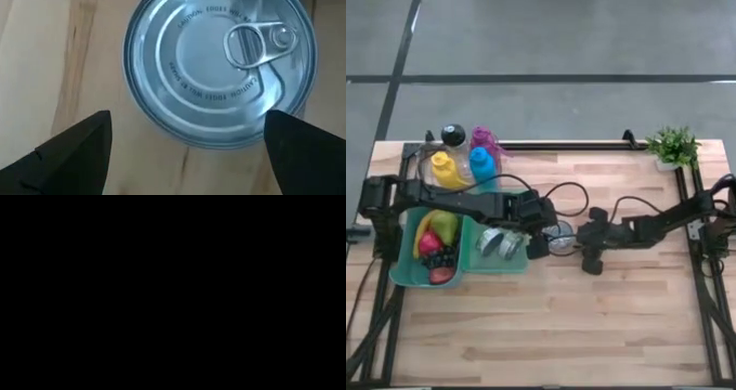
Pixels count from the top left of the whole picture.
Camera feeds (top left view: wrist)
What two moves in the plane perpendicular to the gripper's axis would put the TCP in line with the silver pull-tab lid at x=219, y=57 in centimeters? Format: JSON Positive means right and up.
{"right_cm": 1.5, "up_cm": 1.0}
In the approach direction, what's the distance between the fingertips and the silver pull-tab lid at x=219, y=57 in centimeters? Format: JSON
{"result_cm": 3.7}
